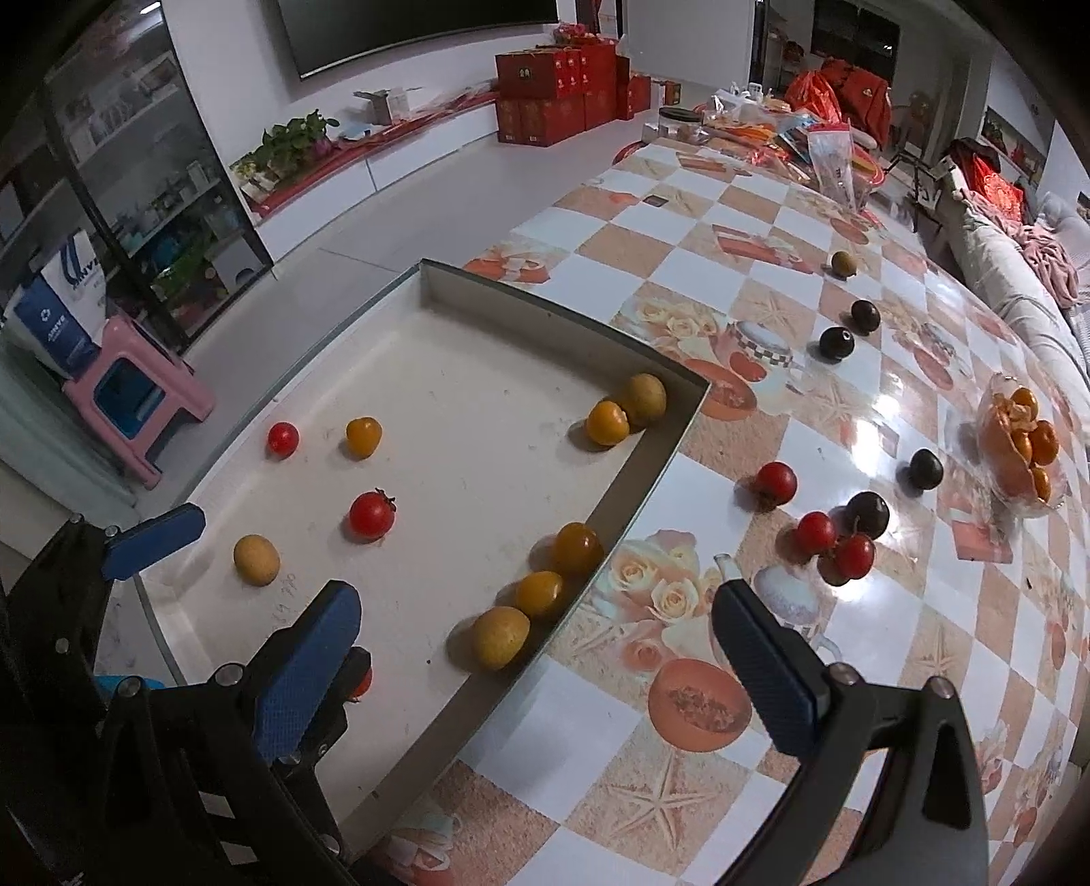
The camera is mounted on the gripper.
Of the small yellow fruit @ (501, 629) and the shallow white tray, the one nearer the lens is the small yellow fruit.
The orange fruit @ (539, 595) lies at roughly sixteen centimetres from the camera.
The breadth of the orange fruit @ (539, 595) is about two centimetres.
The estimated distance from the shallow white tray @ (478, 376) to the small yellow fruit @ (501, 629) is fifteen centimetres.
